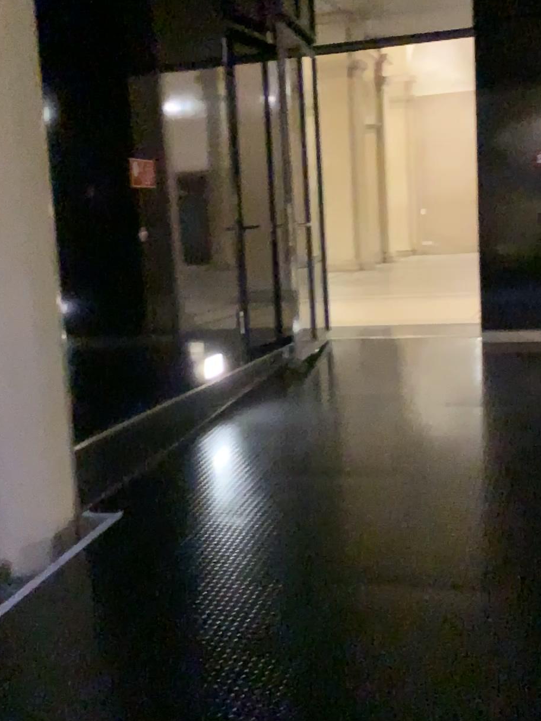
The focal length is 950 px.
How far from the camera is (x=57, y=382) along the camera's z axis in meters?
4.23

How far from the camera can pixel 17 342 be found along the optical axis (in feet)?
13.7

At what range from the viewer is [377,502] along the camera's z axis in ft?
14.1

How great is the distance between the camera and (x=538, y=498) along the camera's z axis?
13.9 ft

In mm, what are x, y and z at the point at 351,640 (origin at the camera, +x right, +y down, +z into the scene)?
(262, 909, 3098)

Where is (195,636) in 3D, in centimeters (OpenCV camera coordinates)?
(-25, 93, 321)

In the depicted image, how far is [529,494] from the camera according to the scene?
14.2ft

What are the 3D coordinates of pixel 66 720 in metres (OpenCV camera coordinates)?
(-0.58, 1.03, 2.74)

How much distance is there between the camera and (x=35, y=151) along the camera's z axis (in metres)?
4.13

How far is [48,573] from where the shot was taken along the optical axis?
400 cm

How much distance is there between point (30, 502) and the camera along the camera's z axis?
4.24 meters

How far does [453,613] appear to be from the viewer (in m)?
3.24

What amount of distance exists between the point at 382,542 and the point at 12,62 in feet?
8.38
